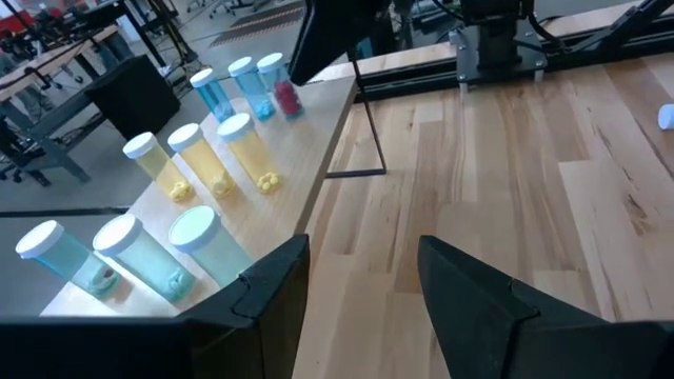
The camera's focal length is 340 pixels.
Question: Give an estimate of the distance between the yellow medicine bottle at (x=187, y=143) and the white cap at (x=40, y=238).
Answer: 4 inches.

